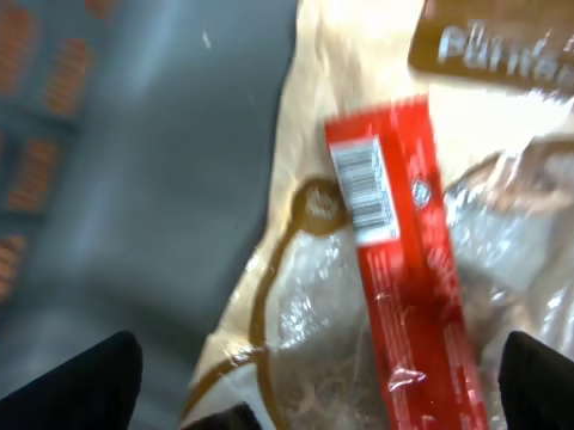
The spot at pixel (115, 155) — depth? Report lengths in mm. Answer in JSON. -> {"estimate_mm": 159}
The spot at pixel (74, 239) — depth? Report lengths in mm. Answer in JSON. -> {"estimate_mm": 163}
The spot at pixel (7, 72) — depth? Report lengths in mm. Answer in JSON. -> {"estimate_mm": 124}
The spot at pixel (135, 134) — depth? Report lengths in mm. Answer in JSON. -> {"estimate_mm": 158}
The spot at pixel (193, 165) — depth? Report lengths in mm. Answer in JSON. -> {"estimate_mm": 155}
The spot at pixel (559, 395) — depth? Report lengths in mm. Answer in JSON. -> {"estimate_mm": 64}
